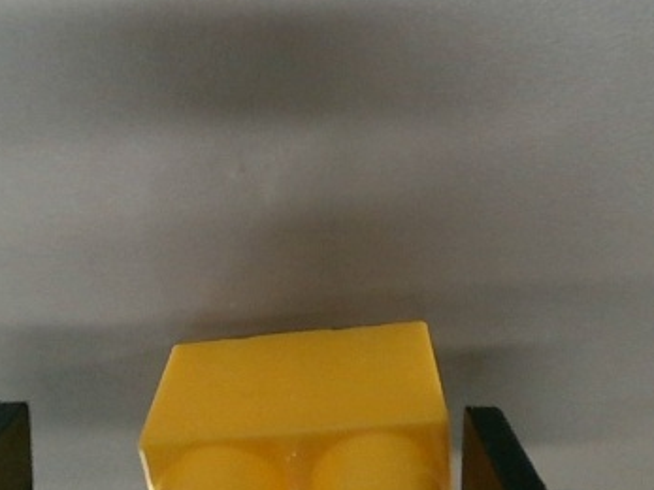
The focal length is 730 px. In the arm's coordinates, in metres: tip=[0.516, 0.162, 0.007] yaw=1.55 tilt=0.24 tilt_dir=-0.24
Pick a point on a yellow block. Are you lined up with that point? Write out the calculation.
Yellow block: pixel (294, 411)
Spot straight below the gripper: (250, 422)
Gap right in the image ≈ 0.011 m
Gap up in the image ≈ 0.011 m
Image right, in the arm's axes = (cos(yaw), sin(yaw)) = (cos(1.55), sin(1.55)) = (0.021, 1.000)
Image up, in the arm's axes = (-sin(yaw), cos(yaw)) = (-1.000, 0.021)
Move = gap right * image right + gap up * image up = 0.011 * (0.021, 1.000) + 0.011 * (-1.000, 0.021) = (-0.011, 0.011) m
New position = tip + move = (0.516, 0.162) + (-0.011, 0.011) = (0.505, 0.173) m
Distance to move = sqrt((-0.011)^2 + 0.011^2) = 0.016 m
Lined up (within 0.02 m)? 0.016 < 0.02, so yes
